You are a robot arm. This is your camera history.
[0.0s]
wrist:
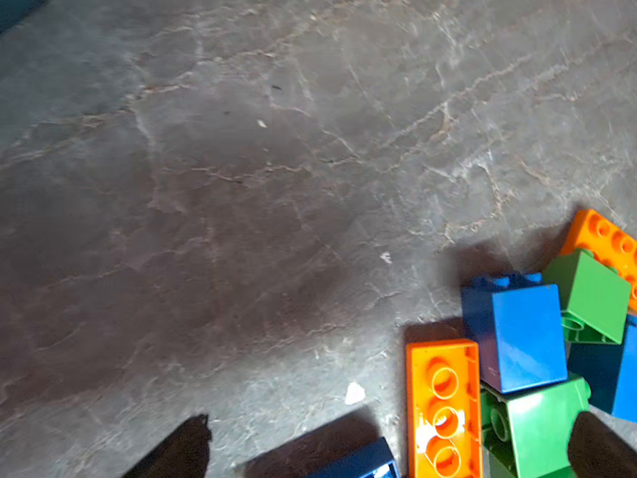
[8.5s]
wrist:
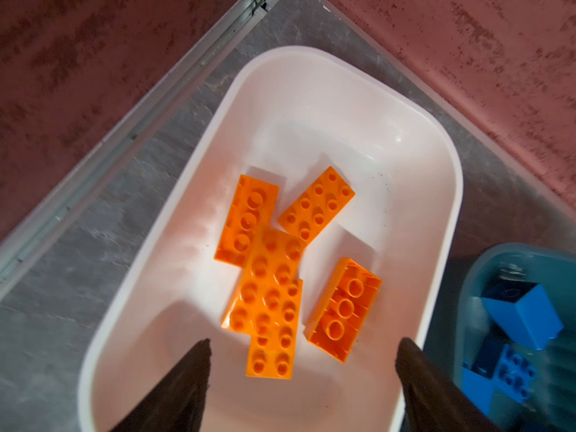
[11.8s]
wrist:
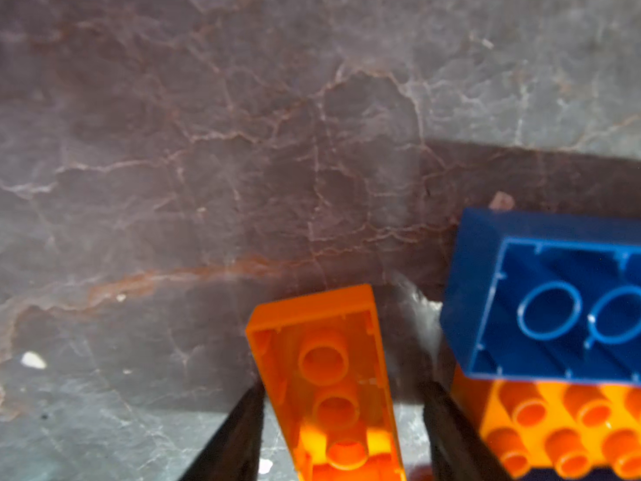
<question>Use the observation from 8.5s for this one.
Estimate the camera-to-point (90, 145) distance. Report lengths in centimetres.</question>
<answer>roughly 24.2 centimeters</answer>
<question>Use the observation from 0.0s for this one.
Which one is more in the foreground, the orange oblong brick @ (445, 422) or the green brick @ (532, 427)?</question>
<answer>the green brick</answer>
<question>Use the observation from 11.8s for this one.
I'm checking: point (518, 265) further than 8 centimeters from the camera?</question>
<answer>no</answer>
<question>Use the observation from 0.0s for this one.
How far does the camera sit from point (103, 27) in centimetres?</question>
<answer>roughly 17.1 centimeters</answer>
